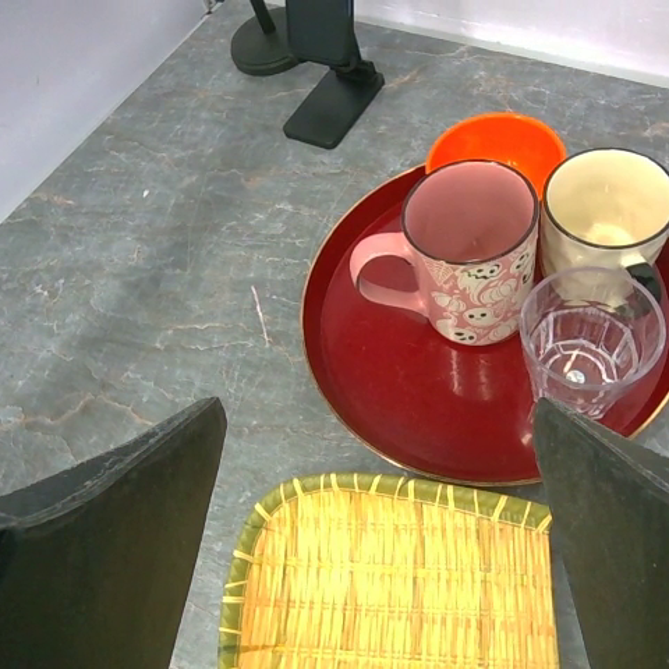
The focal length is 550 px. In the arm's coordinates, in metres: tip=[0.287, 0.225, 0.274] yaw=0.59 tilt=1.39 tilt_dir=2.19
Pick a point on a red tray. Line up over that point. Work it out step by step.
Red tray: pixel (441, 407)
Spot straight below the gripper: (454, 548)
Gap right in the picture: about -0.004 m
Gap up in the picture: about 0.104 m
Picture right, in the arm's axes = (cos(yaw), sin(yaw)) = (cos(0.59), sin(0.59)) = (0.831, 0.556)
Picture up, in the arm's axes = (-sin(yaw), cos(yaw)) = (-0.556, 0.831)
Move = gap right * picture right + gap up * picture up = -0.004 * (0.831, 0.556) + 0.104 * (-0.556, 0.831) = (-0.061, 0.084) m
Goal = tip + move = (0.287, 0.225) + (-0.061, 0.084) = (0.226, 0.309) m
Distance to move = sqrt((-0.061)^2 + 0.084^2) = 0.104 m
Already lined up (within 0.02 m)? 0.104 >= 0.02, so no
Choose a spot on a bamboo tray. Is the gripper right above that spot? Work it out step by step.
Bamboo tray: pixel (361, 570)
Spot straight below the gripper: (454, 548)
Gap right in the picture: about -0.064 m
Gap up in the picture: about -0.010 m
Picture right, in the arm's axes = (cos(yaw), sin(yaw)) = (cos(0.59), sin(0.59)) = (0.831, 0.556)
Picture up, in the arm's axes = (-sin(yaw), cos(yaw)) = (-0.556, 0.831)
Move = gap right * picture right + gap up * picture up = -0.064 * (0.831, 0.556) + (-0.010) * (-0.556, 0.831) = (-0.048, -0.044) m
Goal = tip + move = (0.287, 0.225) + (-0.048, -0.044) = (0.239, 0.181) m
Distance to move = sqrt((-0.048)^2 + (-0.044)^2) = 0.065 m
Lined up (within 0.02 m)? 0.065 >= 0.02, so no
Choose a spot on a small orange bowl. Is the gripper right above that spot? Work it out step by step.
Small orange bowl: pixel (509, 138)
Spot straight below the gripper: (454, 548)
Gap right in the picture: about 0.075 m
Gap up in the picture: about 0.322 m
Picture right, in the arm's axes = (cos(yaw), sin(yaw)) = (cos(0.59), sin(0.59)) = (0.831, 0.556)
Picture up, in the arm's axes = (-sin(yaw), cos(yaw)) = (-0.556, 0.831)
Move = gap right * picture right + gap up * picture up = 0.075 * (0.831, 0.556) + 0.322 * (-0.556, 0.831) = (-0.117, 0.309) m
Goal = tip + move = (0.287, 0.225) + (-0.117, 0.309) = (0.170, 0.534) m
Distance to move = sqrt((-0.117)^2 + 0.309^2) = 0.330 m
Lined up (within 0.02 m)? 0.330 >= 0.02, so no
